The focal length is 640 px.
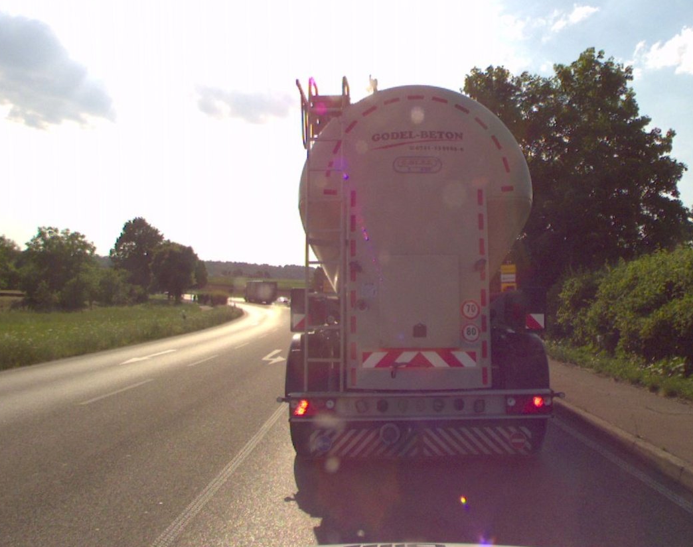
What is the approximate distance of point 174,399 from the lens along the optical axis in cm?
1042

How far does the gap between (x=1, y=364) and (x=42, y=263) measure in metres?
65.2

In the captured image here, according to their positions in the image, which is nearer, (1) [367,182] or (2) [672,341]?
(1) [367,182]

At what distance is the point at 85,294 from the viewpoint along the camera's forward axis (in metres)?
66.4

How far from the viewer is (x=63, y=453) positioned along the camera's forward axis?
675cm

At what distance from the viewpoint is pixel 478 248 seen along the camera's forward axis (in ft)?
20.1

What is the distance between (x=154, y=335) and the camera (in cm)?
2782

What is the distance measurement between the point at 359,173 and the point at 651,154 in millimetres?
24057

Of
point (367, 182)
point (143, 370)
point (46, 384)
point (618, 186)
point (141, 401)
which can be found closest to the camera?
point (367, 182)

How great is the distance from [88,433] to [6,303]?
75.6 m

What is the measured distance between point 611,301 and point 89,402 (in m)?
10.6

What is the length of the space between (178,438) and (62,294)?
251 ft

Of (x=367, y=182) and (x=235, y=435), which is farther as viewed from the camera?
(x=235, y=435)

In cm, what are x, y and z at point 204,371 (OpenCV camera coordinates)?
(-319, 221, 1473)

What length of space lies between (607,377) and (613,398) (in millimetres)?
2880

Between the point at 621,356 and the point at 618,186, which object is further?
the point at 618,186

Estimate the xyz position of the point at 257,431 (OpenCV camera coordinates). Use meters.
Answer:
(-1.06, 1.87, 7.75)

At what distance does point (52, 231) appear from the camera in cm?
7904

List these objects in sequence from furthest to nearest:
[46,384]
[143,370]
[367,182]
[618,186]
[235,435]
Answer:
1. [618,186]
2. [143,370]
3. [46,384]
4. [235,435]
5. [367,182]

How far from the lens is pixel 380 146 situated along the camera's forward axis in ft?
20.9

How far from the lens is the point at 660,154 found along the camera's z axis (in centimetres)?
2793

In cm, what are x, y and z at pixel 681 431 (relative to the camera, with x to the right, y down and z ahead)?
(358, 166, 662)

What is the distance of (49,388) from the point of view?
11943 mm
